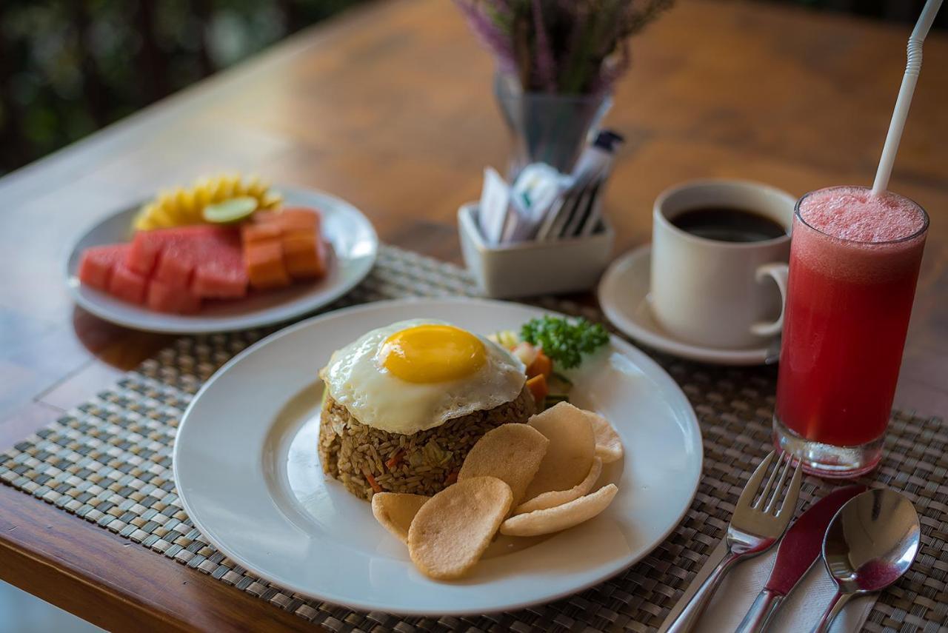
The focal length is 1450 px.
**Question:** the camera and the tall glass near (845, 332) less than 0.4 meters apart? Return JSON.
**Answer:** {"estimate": false}

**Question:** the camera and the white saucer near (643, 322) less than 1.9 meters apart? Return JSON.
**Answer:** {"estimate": true}

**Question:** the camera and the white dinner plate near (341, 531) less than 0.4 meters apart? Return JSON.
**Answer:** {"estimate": false}

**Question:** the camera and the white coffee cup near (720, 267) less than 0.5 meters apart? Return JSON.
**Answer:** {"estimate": false}

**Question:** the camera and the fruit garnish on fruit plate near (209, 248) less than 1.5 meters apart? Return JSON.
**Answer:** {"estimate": true}

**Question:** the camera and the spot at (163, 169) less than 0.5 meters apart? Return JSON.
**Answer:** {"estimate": false}

